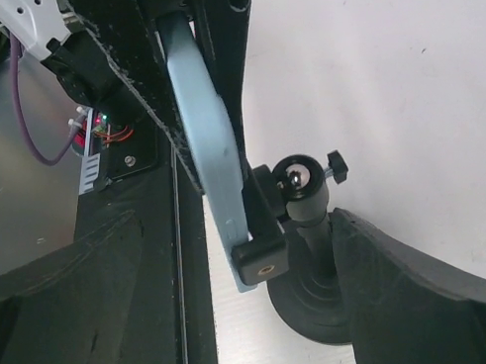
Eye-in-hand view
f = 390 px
The separation between the fingertips and the cradle clamp at (x=259, y=264) measures 1.1 in.
The separation between the fingertips and the ball joint at (x=300, y=176) measures 2.4 in.
The separation between the fingertips and the small knob at (x=337, y=167) measures 3.2 in.
